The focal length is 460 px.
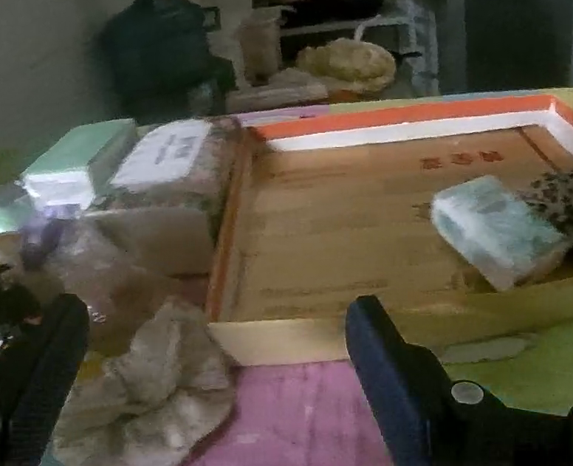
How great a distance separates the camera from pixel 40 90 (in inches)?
28.54

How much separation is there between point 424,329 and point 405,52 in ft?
6.442

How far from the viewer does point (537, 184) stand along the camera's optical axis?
0.883ft

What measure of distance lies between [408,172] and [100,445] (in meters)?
0.284

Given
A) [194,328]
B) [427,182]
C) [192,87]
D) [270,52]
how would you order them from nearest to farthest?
[194,328], [427,182], [192,87], [270,52]

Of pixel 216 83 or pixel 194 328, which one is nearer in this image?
pixel 194 328

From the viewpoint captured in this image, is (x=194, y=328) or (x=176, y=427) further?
(x=194, y=328)

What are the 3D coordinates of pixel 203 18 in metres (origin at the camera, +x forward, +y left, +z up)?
(0.987, 0.190, 0.512)

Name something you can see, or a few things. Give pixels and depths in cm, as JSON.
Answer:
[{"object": "pale blue folded pack", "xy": [497, 230], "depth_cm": 23.1}, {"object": "wooden tray", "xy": [349, 223], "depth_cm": 30.6}, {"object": "crumpled beige cloth", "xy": [150, 400], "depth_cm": 18.8}]

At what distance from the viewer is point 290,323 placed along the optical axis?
20.1cm

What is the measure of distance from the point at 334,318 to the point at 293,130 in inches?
8.85

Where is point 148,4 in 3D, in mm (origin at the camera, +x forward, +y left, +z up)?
(936, 315, 535)

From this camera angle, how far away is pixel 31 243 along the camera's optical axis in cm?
24.3

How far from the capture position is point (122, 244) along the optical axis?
0.875 feet

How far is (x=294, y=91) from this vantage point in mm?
1035

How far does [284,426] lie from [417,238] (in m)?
0.149

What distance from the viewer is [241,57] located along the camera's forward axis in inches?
52.90

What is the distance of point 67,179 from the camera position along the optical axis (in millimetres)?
298
